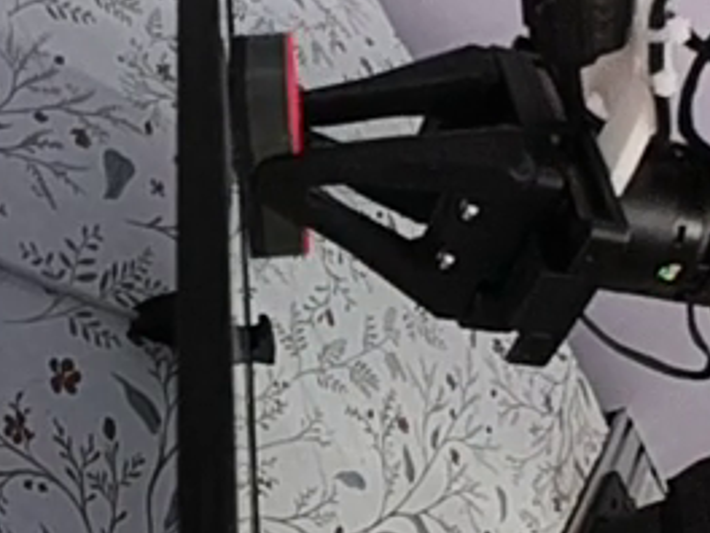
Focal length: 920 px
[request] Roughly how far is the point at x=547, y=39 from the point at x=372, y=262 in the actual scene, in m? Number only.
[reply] 0.089
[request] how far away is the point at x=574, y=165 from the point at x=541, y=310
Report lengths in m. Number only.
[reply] 0.046
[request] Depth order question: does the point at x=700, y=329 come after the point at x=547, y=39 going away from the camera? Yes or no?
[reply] Yes
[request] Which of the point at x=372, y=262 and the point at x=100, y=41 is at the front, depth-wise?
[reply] point at x=372, y=262
